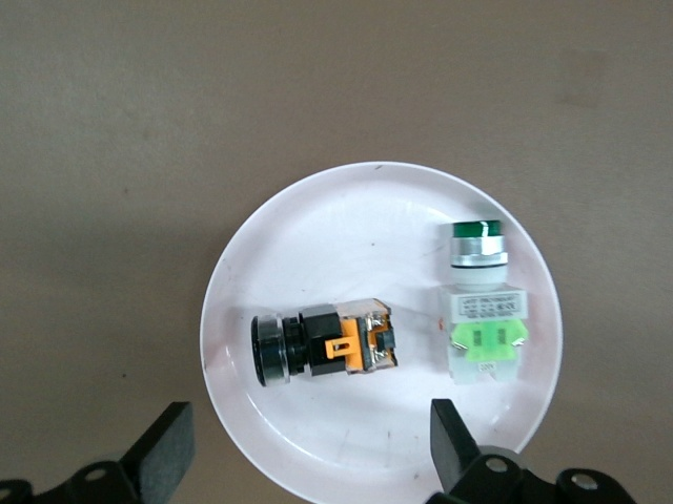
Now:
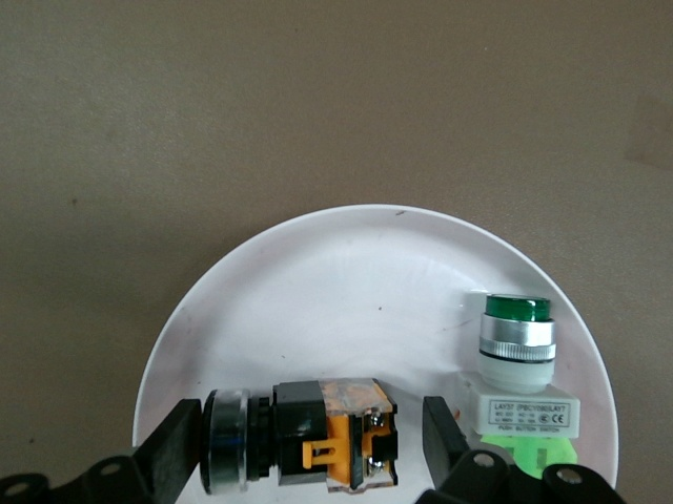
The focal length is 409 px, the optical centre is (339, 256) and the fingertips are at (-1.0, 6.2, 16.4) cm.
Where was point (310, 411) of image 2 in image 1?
[327, 319]
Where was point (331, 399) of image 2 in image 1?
[343, 312]
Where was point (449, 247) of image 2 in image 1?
[421, 190]
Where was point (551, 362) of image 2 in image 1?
[504, 266]
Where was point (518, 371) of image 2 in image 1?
[479, 274]
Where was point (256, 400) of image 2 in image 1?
[287, 320]
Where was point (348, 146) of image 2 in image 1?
[333, 120]
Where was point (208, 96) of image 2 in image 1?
[217, 93]
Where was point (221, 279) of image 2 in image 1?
[249, 235]
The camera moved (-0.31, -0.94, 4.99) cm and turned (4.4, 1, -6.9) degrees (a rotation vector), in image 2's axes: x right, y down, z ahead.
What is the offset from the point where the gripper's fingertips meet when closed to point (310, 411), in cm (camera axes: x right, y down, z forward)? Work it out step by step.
Match in image 1: (327, 319)
Lens distortion: small
Without the rotation = (327, 319) rotated by (-4.4, -1, 6.9) degrees = (310, 349)
Shift in y = 349 - 411 = -62 px
Pixels from centre = 349 - 256 = 93 px
Depth = (focal length · move down - pixels from centre · move ahead) / shift = (409 · (-0.94) - 93 · 4.99) / (-62) = (-384.46 - 464.07) / (-62) = -848.53 / (-62) = 13.7 cm
Right of the camera = (x - centre x) · depth / focal length = (310 - 339) · 13.7 / 409 = -1.0 cm
Down from the camera = (y - centre y) · depth / focal length = (411 - 256) · 13.7 / 409 = 5.2 cm
From the fingertips = (right, down, depth) - fingertips = (-1.0, 5.2, 13.7) - (-1.0, 6.2, 16.4) = (0.0, -1.0, -2.7) cm
Would the fingertips close on that exact spot? maybe
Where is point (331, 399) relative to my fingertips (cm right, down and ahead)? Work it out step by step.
Match in image 1: (343, 312)
Lens distortion: small
Without the rotation = (343, 312) rotated by (-4.4, -1, 6.9) degrees = (327, 344)
Shift in y = 344 - 399 = -55 px
Pixels from centre = 344 - 256 = 88 px
Depth = (focal length · move down - pixels from centre · move ahead) / shift = (409 · (-0.94) - 88 · 4.99) / (-55) = (-384.46 - 439.12) / (-55) = -823.58 / (-55) = 15.0 cm
Right of the camera = (x - centre x) · depth / focal length = (331 - 339) · 15.0 / 409 = -0.3 cm
Down from the camera = (y - centre y) · depth / focal length = (399 - 256) · 15.0 / 409 = 5.2 cm
From the fingertips = (right, down, depth) - fingertips = (-0.3, 5.2, 15.0) - (-1.0, 6.2, 16.4) = (0.7, -1.0, -1.4) cm
Would the fingertips close on that exact spot? maybe
